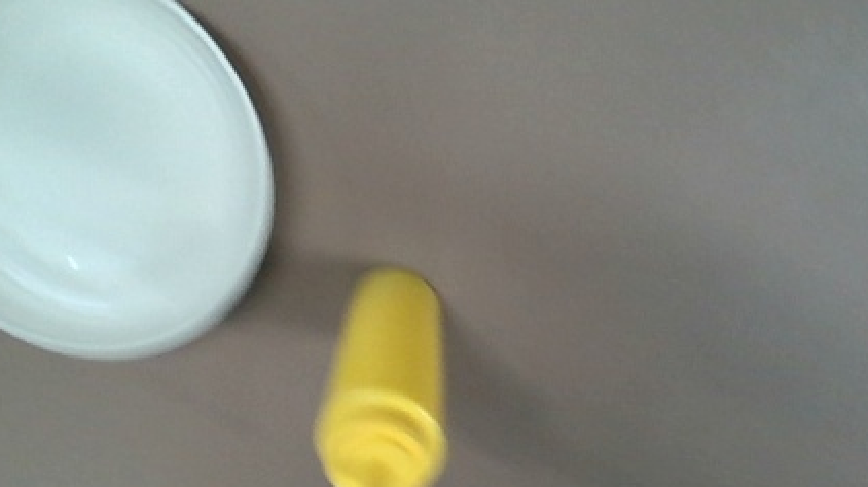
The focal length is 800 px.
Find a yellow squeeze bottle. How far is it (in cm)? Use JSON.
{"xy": [383, 393], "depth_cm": 30.6}
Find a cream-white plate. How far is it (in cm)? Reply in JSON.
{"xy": [66, 144], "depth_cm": 39.9}
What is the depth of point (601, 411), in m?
0.45
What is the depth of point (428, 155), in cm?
39.3
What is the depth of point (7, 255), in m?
0.42
